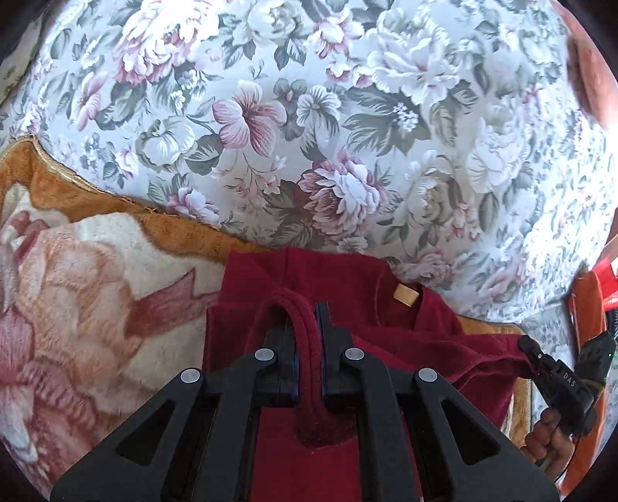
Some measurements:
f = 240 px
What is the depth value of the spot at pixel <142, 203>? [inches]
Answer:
About 8.7 inches.
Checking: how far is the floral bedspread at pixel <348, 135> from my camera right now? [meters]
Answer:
About 0.187 meters.
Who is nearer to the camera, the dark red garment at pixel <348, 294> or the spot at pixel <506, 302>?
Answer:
The dark red garment at pixel <348, 294>.
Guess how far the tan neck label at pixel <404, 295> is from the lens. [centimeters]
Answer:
About 25.6 centimeters.
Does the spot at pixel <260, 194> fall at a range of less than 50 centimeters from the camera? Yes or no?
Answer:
Yes.
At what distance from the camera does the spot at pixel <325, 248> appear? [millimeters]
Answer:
About 253 millimeters.
